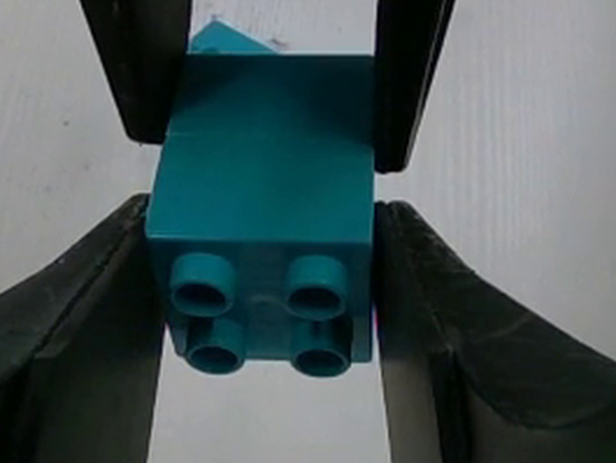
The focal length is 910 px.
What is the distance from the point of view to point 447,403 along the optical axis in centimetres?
7.6

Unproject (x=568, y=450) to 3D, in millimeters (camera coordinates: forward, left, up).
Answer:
(46, -13, -10)

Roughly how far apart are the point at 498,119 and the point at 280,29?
0.361 ft

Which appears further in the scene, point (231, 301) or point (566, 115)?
point (566, 115)

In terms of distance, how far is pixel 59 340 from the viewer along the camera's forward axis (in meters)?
0.090

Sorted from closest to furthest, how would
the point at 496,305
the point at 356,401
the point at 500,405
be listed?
the point at 500,405, the point at 496,305, the point at 356,401

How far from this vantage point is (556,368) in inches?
3.16

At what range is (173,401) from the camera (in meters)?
0.385

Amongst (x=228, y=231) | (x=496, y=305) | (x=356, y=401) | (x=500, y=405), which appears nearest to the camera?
(x=500, y=405)

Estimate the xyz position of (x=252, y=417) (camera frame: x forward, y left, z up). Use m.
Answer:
(0.380, 0.023, -0.074)

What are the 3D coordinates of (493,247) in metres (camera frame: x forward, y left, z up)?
(0.387, -0.078, -0.006)

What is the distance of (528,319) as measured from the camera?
0.095 m

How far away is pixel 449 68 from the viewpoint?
40.9cm

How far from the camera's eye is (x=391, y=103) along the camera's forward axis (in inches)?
4.98

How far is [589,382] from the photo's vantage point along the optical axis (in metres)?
0.076

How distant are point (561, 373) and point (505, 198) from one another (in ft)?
1.048

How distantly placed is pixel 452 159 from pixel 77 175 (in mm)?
169

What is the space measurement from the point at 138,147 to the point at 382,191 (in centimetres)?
11.3

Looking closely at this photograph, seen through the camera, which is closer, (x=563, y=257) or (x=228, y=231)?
(x=228, y=231)

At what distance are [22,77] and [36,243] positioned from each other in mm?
83

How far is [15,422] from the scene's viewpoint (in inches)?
2.89

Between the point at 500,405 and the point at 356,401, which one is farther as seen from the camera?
the point at 356,401

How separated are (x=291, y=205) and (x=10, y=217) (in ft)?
1.030
